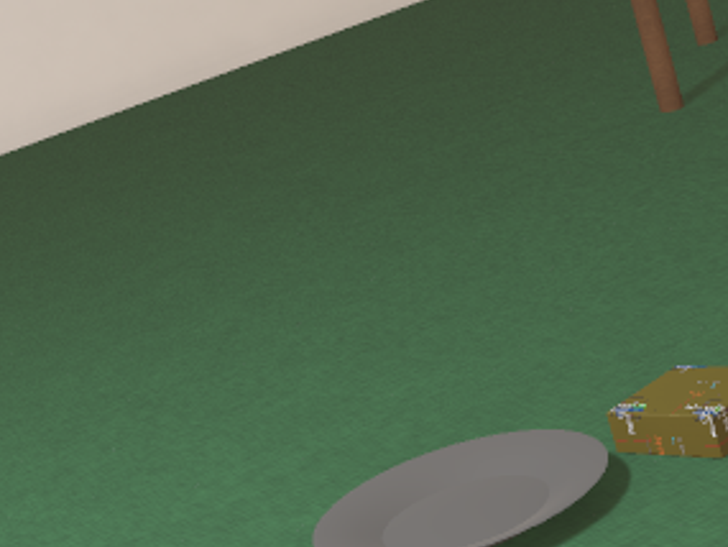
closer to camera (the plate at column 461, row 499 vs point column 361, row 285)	the plate at column 461, row 499
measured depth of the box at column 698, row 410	121 centimeters
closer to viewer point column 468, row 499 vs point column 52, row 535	point column 468, row 499
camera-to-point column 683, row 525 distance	113 centimeters
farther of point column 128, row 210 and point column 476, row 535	point column 128, row 210
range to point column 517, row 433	131 centimeters
